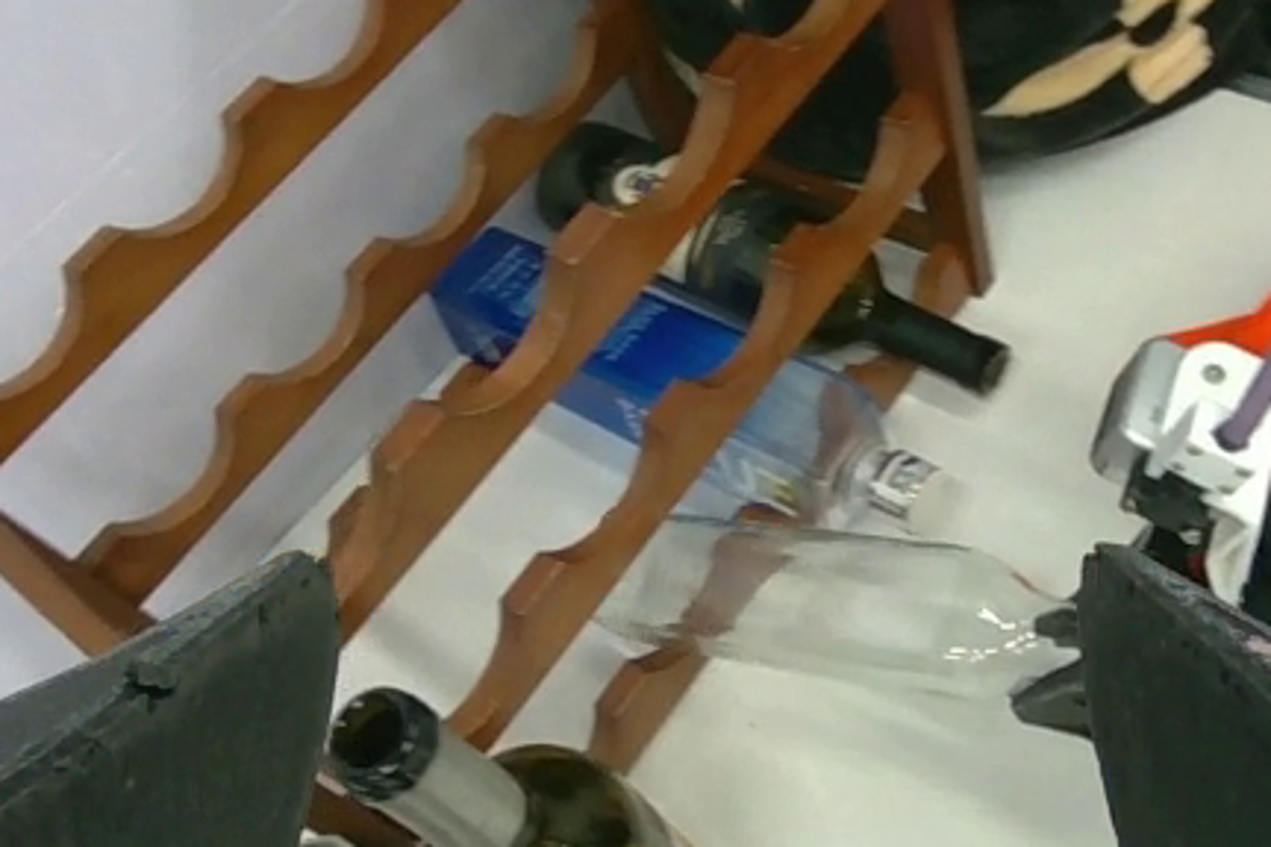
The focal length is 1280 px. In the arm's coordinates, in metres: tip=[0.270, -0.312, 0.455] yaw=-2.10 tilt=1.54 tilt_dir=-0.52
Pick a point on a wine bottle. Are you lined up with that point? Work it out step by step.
Wine bottle: at (887, 613)
Spot straight below the gripper: below the picture
Error right in the picture ≈ -0.031 m
Error up in the picture ≈ 0.189 m
Picture right, in the arm's axes = (cos(yaw), sin(yaw)) = (cos(-2.10), sin(-2.10)) = (-0.505, -0.863)
Picture up, in the arm's axes = (-sin(yaw), cos(yaw)) = (0.863, -0.505)
Move = error right × picture right + error up × picture up = -0.031 × (-0.505, -0.863) + 0.189 × (0.863, -0.505) = (0.179, -0.069) m
New position = tip + move = (0.270, -0.312) + (0.179, -0.069) = (0.449, -0.381) m
Distance to move = √(0.179² + (-0.069)²) = 0.192 m
Lined up (within 0.02 m)? 0.192 ≥ 0.02, so no
